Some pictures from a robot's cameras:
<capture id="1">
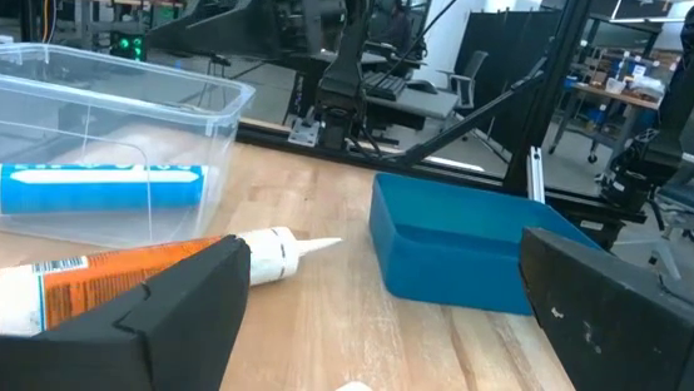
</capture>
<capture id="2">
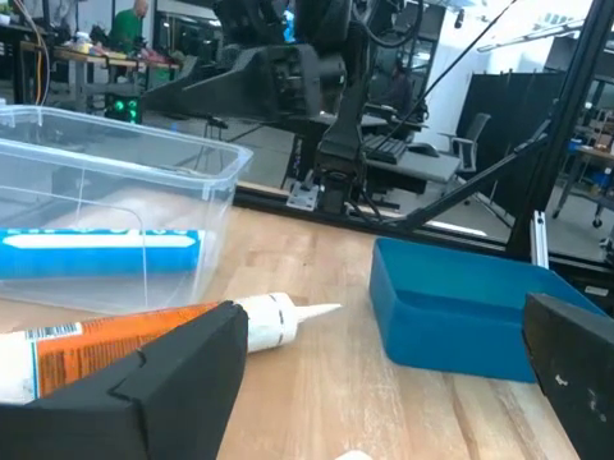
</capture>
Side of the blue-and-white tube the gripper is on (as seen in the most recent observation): right
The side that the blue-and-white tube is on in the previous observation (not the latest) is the left.
